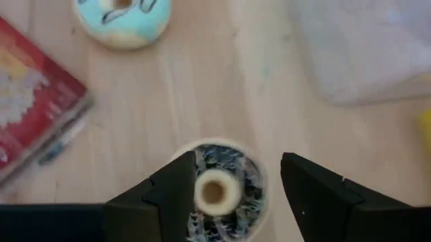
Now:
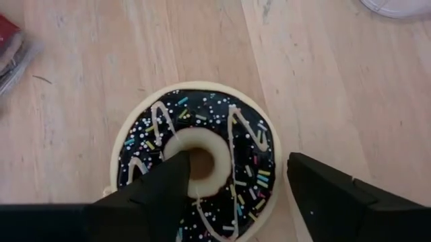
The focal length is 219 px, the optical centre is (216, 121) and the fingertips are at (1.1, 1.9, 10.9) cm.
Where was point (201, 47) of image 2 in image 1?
[216, 107]
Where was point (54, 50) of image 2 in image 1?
[108, 103]
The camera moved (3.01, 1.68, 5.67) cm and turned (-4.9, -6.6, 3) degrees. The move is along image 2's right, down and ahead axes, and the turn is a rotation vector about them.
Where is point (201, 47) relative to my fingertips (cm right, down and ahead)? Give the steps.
Match in image 1: (216, 107)
Lens distortion: small
With the camera's turn undone = (216, 107) rotated by (4.9, 6.6, -3) degrees = (240, 87)
Shift in y = 87 - 47 = 40 px
Pixels from centre = 87 - 121 = -34 px
Depth = (focal length · move down - pixels from centre · move ahead) / shift = (219 · 1.68 - (-34) · 5.67) / 40 = (367.92 - (-192.78)) / 40 = 560.7 / 40 = 14.0 cm
Right of the camera = (x - centre x) · depth / focal length = (201 - 216) · 14.0 / 219 = -1.0 cm
Down from the camera = (y - centre y) · depth / focal length = (47 - 121) · 14.0 / 219 = -4.7 cm
From the fingertips = (right, down, depth) - fingertips = (-1.0, -4.7, 14.0) - (1.1, 1.9, 10.9) = (-2.1, -6.6, 3.1) cm
Would the fingertips close on that exact spot? no
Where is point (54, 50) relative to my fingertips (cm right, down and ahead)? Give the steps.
Match in image 1: (108, 103)
Lens distortion: small
With the camera's turn undone = (108, 103) rotated by (4.9, 6.6, -3) degrees = (136, 90)
Shift in x = 136 - 54 = 82 px
Pixels from centre = 136 - 216 = -80 px
Depth = (focal length · move right - pixels from centre · move ahead) / shift = (219 · 3.01 - (-80) · 5.67) / 82 = (659.19 - (-453.6)) / 82 = 1112.79 / 82 = 13.6 cm
Right of the camera ≈ -10.2 cm
Down from the camera ≈ -4.5 cm
From the fingertips = (right, down, depth) - fingertips = (-10.2, -4.5, 13.6) - (1.1, 1.9, 10.9) = (-11.3, -6.4, 2.7) cm
Would the fingertips close on that exact spot? no
